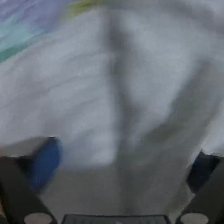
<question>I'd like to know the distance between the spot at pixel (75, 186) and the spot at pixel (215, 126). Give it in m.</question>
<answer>0.097</answer>
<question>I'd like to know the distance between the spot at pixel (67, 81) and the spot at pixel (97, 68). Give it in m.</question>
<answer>0.025</answer>
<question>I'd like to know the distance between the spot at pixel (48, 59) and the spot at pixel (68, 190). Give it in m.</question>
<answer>0.105</answer>
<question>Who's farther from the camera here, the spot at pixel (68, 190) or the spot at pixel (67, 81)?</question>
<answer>spot at pixel (67, 81)</answer>
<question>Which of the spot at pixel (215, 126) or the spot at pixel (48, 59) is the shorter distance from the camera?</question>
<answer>spot at pixel (215, 126)</answer>
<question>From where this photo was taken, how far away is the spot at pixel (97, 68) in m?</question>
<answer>0.200</answer>
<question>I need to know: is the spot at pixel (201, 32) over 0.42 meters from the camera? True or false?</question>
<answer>false</answer>
